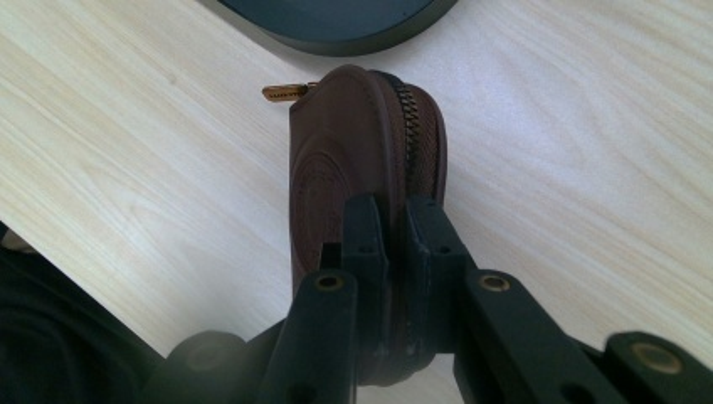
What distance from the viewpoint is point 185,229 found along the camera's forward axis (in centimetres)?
21.8

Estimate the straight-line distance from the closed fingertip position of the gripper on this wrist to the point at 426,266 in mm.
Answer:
38

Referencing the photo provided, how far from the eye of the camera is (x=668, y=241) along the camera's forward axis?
0.559ft

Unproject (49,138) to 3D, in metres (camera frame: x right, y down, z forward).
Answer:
(-0.192, -0.039, 0.227)

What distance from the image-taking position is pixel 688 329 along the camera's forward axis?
0.174 metres

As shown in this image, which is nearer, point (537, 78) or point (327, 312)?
point (327, 312)

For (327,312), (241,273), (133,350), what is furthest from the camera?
(133,350)

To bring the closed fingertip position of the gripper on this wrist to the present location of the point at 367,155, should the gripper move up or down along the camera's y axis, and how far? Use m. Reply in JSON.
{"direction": "up", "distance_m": 0.020}

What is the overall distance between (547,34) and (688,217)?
0.107m

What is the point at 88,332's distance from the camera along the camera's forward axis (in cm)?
25.2

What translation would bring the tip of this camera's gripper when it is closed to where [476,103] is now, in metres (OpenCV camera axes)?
(0.050, -0.054, 0.065)

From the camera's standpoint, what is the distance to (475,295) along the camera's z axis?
0.218 feet

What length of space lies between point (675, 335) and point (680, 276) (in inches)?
1.17

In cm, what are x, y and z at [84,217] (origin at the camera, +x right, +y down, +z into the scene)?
(-17.2, 1.0, 23.1)

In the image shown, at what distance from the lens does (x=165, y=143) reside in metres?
0.213

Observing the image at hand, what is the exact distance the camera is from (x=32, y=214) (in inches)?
9.36

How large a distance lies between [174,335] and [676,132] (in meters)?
0.292

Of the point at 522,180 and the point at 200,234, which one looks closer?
the point at 522,180

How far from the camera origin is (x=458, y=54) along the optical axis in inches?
6.93

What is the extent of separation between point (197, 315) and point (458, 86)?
20.0cm

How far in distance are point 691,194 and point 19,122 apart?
0.375m

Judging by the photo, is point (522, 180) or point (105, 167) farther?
point (105, 167)

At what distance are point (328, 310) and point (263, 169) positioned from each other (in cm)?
15.3

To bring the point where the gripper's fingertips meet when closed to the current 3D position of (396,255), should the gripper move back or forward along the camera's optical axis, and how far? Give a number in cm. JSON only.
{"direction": "back", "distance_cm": 1.8}

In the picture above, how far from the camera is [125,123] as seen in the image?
8.50 inches

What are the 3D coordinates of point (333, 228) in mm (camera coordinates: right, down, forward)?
(-8, 9, 128)

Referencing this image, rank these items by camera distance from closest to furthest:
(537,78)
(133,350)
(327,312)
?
(327,312) < (537,78) < (133,350)
